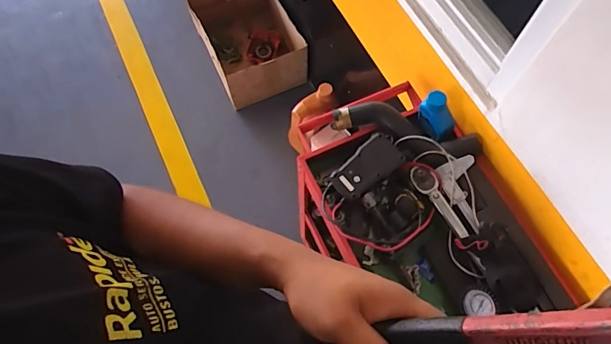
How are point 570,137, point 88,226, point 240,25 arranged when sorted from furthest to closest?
point 240,25 → point 570,137 → point 88,226

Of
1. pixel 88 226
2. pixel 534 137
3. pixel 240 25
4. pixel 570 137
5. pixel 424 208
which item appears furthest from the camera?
pixel 240 25

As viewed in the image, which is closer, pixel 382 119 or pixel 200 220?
pixel 200 220

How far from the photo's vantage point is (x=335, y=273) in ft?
1.053

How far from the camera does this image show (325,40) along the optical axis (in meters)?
1.536

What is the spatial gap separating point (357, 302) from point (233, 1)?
70.02 inches

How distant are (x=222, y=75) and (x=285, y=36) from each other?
1.132ft

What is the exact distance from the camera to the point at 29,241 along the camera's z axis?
252 millimetres

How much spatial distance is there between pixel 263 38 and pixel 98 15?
0.789 meters

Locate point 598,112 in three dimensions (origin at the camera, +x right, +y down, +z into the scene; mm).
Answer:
(412, -83, 587)

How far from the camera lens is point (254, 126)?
1.827 meters

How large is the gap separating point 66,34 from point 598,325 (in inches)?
86.53

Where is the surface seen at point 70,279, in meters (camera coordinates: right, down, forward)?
(-0.140, 0.064, 0.248)

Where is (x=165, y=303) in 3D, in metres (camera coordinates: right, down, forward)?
(-0.096, 0.090, 0.286)

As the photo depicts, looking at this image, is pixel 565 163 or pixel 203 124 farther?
pixel 203 124

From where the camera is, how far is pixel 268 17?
1.841 metres

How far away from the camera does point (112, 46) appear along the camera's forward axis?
6.282 feet

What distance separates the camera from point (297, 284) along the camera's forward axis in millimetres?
327

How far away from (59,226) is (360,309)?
214 millimetres

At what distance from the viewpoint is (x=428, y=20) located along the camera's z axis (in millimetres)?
896

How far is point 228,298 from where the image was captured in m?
0.655

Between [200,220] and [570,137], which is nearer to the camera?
[200,220]

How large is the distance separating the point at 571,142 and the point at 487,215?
0.233 m
